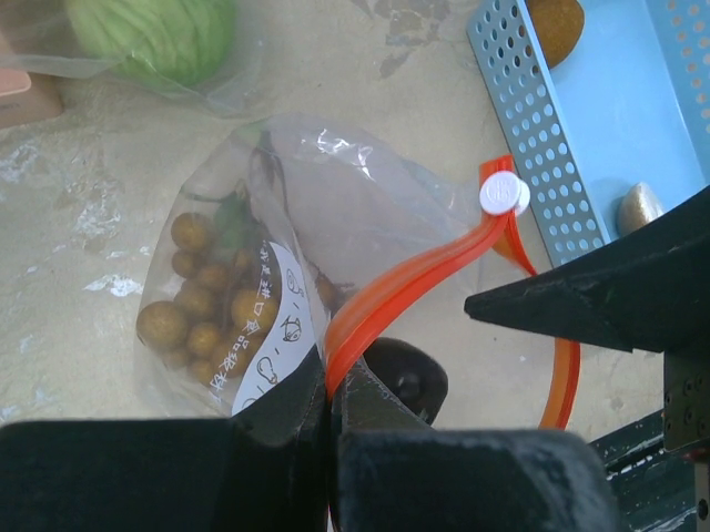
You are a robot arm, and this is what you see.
the point at (575, 200) distance from viewpoint: 0.315 m
the point at (439, 92)/the point at (130, 96) closer to camera: the point at (130, 96)
camera range to the point at (438, 171): 0.365 m
depth of the point at (403, 146): 0.359 m
Distance (the point at (403, 146), the point at (575, 200)): 0.139 m
